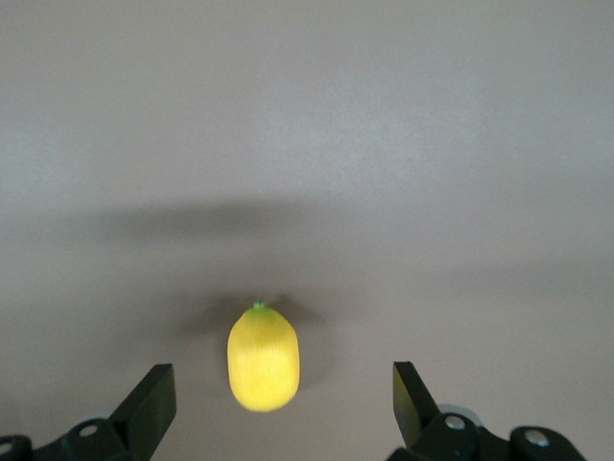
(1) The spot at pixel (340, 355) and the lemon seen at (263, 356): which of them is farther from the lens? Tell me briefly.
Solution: That would be the spot at pixel (340, 355).
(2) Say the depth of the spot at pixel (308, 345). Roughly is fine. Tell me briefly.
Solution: It's about 341 millimetres away.
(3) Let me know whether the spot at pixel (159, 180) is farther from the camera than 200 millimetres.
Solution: yes
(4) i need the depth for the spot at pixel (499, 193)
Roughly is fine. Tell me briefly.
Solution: The spot at pixel (499, 193) sits about 325 millimetres away.
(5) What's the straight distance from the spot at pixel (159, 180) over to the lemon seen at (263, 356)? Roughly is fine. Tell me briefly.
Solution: The distance is about 170 millimetres.
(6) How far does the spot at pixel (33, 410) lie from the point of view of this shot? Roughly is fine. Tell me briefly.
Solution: It's roughly 342 millimetres from the lens.
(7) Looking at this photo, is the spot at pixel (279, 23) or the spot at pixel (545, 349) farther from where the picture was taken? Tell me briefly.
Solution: The spot at pixel (545, 349) is the farther one.
